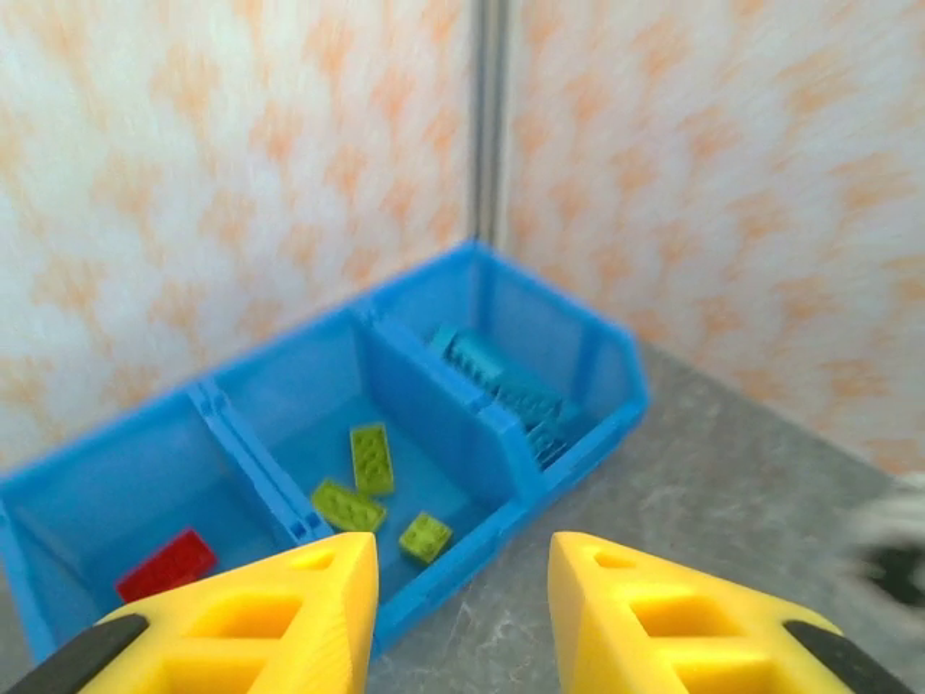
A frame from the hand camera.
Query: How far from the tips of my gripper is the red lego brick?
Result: 41.9 centimeters.
